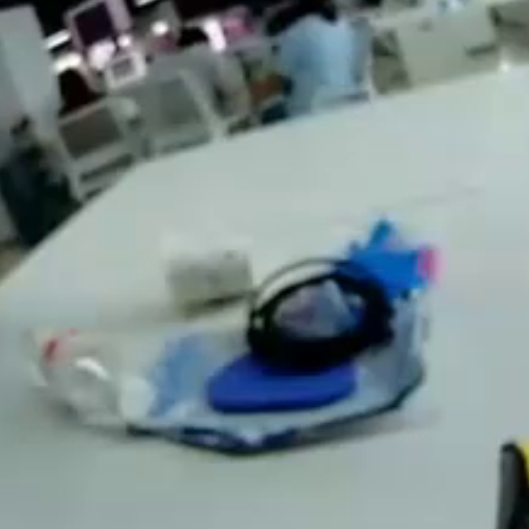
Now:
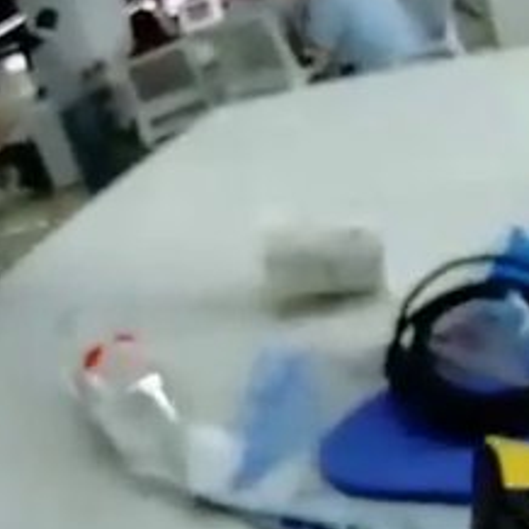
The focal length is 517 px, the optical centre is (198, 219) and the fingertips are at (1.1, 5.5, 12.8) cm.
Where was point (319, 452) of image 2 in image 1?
[206, 389]
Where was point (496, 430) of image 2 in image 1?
[325, 370]
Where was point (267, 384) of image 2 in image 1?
[171, 356]
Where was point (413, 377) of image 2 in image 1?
[266, 341]
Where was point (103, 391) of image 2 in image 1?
[61, 372]
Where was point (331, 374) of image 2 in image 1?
[213, 346]
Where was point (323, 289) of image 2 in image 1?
[212, 296]
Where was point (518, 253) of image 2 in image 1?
[348, 258]
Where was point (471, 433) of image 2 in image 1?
[302, 369]
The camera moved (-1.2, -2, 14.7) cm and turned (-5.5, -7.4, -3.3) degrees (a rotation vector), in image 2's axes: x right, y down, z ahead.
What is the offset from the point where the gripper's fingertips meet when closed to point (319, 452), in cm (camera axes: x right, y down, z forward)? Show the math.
Match in image 1: (206, 389)
Lens distortion: too large to triangulate
Estimated depth ≈ 22.5 cm
Right of the camera ≈ 5.8 cm
Down from the camera ≈ 11.2 cm
From the fingertips = (right, down, depth) - fingertips = (5.8, 11.2, 22.5) - (1.1, 5.5, 12.8) = (4.7, 5.7, 9.7) cm
Is that point where the fingertips would close? no
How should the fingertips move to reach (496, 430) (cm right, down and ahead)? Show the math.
Match in image 1: (325, 370)
Lens distortion: too large to triangulate
Estimated depth ≈ 18.7 cm
Right of the camera ≈ 13.2 cm
Down from the camera ≈ 9.4 cm
From the fingertips = (right, down, depth) - fingertips = (13.2, 9.4, 18.7) - (1.1, 5.5, 12.8) = (12.1, 3.9, 5.9) cm
Is that point where the fingertips would close? no
